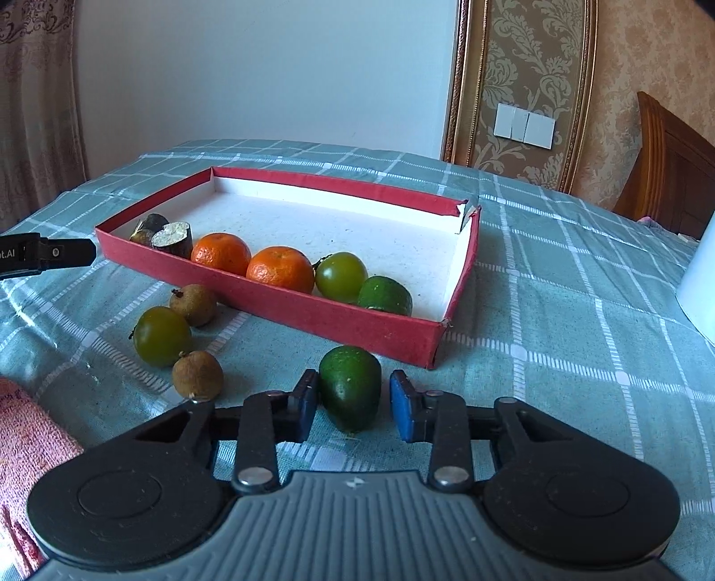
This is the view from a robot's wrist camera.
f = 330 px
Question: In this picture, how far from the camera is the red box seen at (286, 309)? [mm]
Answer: 193 mm.

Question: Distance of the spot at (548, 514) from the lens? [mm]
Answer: 41 mm.

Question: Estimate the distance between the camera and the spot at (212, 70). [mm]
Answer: 734 mm.

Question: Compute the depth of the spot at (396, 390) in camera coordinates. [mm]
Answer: 115 mm.

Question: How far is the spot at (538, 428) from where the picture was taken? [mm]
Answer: 72 mm.

